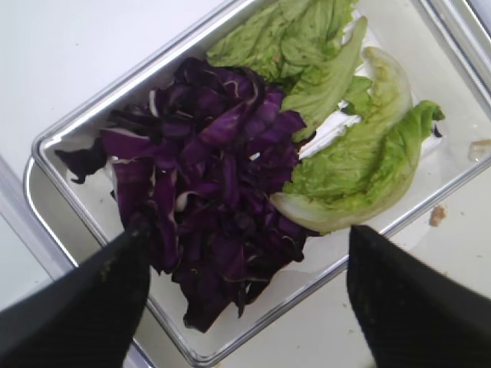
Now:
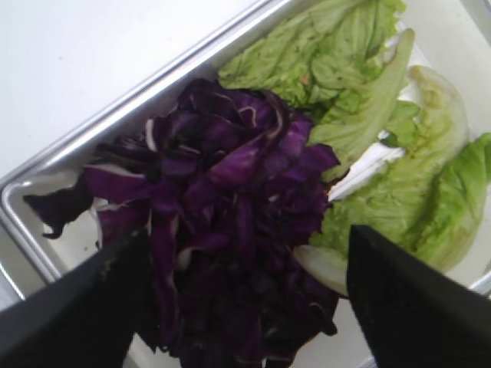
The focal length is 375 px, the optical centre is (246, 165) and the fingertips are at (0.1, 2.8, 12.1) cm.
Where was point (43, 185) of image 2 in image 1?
[68, 144]
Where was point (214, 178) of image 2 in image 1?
[204, 138]
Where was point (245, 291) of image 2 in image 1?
[231, 226]
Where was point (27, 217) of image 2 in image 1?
[58, 165]
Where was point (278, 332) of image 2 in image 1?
[258, 258]
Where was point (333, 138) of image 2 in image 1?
[300, 106]
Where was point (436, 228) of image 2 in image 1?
[382, 175]
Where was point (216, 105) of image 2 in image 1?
[205, 79]
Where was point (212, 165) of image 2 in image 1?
[203, 128]
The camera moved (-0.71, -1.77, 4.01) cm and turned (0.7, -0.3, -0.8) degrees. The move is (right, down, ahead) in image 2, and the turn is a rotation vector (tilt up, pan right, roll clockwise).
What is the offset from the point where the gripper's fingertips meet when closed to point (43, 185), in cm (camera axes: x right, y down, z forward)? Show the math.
In image 1: (68, 144)
Lens distortion: small
Corrected for the turn = (68, 144) rotated by (-0.7, 0.3, 0.8) degrees = (71, 146)
Shift in y = 146 - 185 = -39 px
Pixels from centre = 146 - 165 = -19 px
Depth = (focal length · move down - pixels from centre · move ahead) / shift = (375 · (-1.77) - (-19) · 4.01) / (-39) = (-663.75 - (-76.19)) / (-39) = -587.56 / (-39) = 15.1 cm
Right of the camera = (x - centre x) · depth / focal length = (43 - 246) · 15.1 / 375 = -8.2 cm
Down from the camera = (y - centre y) · depth / focal length = (185 - 165) · 15.1 / 375 = 0.8 cm
Offset = (right, down, depth) - fingertips = (-8.2, 0.8, 15.1) - (0.1, 2.8, 12.1) = (-8.3, -2.0, 3.0) cm
Would closing now pinch that exact spot? no
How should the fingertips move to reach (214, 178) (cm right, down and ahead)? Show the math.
In image 1: (204, 138)
Lens distortion: small
Corrected for the turn = (204, 138) rotated by (-0.7, 0.3, 0.8) degrees = (206, 142)
Shift in y = 142 - 178 = -36 px
Pixels from centre = 142 - 165 = -23 px
Depth = (focal length · move down - pixels from centre · move ahead) / shift = (375 · (-1.77) - (-23) · 4.01) / (-36) = (-663.75 - (-92.23)) / (-36) = -571.52 / (-36) = 15.9 cm
Right of the camera = (x - centre x) · depth / focal length = (214 - 246) · 15.9 / 375 = -1.4 cm
Down from the camera = (y - centre y) · depth / focal length = (178 - 165) · 15.9 / 375 = 0.6 cm
Offset = (right, down, depth) - fingertips = (-1.4, 0.6, 15.9) - (0.1, 2.8, 12.1) = (-1.5, -2.2, 3.8) cm
Would closing now pinch that exact spot? no
